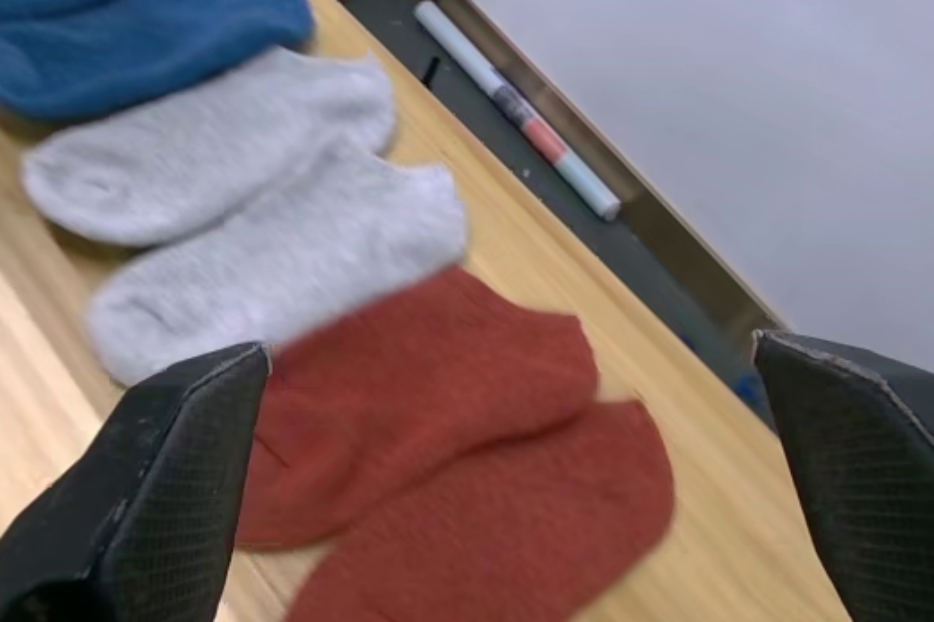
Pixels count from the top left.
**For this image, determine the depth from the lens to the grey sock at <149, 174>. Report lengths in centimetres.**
Maybe 35.7 cm.

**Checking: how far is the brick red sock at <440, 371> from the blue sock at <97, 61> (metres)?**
The distance is about 0.257 m.

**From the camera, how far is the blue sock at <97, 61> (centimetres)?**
It's about 38.6 cm away.

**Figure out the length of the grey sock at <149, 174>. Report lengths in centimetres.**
I'd guess 20.2 cm.

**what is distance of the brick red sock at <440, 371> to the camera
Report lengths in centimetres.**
34.0 cm, roughly.

